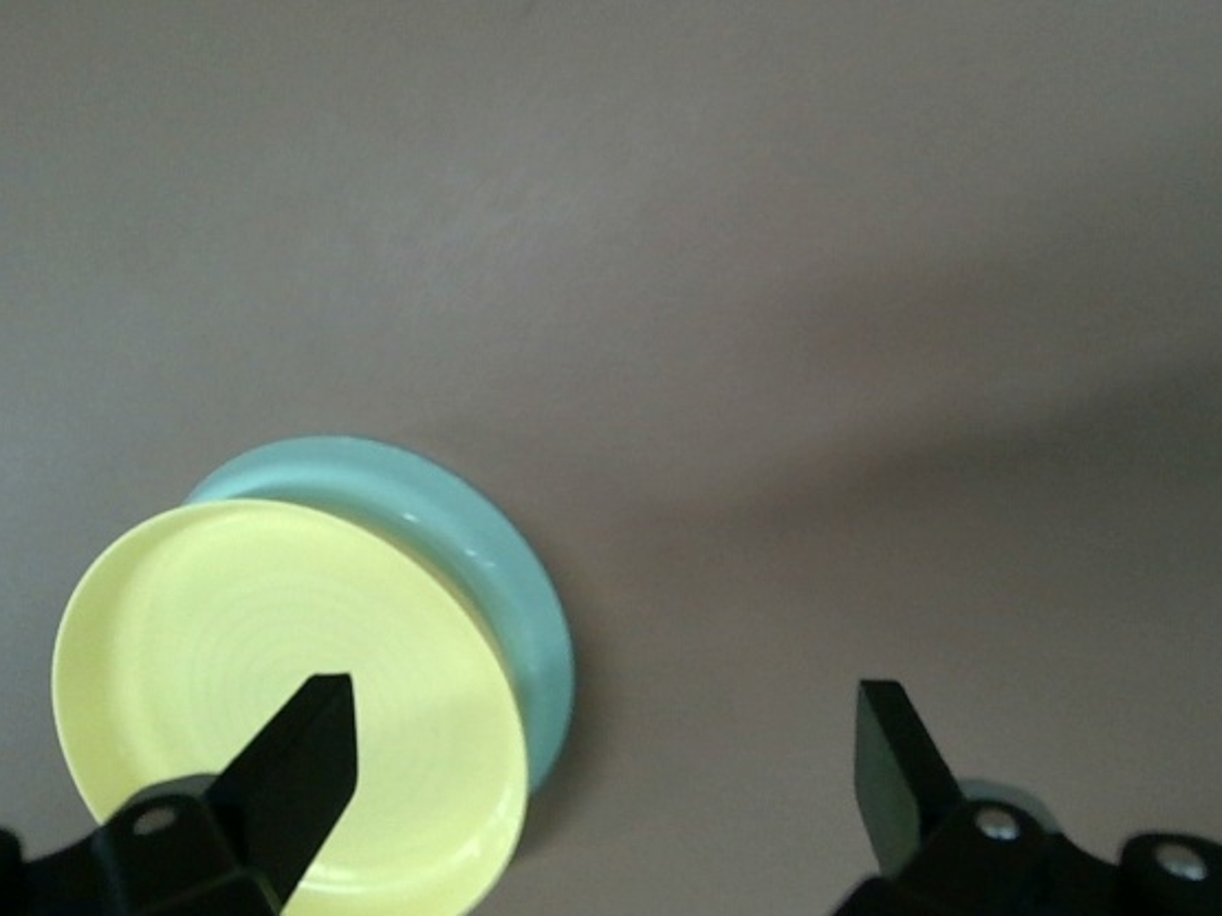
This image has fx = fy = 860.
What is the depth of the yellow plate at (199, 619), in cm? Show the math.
Real size ≈ 17.3 cm
Edge pixels: (73, 595), (521, 818)
Apparent size = √((521 − 73)² + (818 − 595)²) = 500 px
Depth = focal length × real size ÷ apparent size = 860 × 17.3 ÷ 500 = 29.8 cm
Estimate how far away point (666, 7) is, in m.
0.280
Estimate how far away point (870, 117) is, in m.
0.277
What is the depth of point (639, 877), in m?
0.346
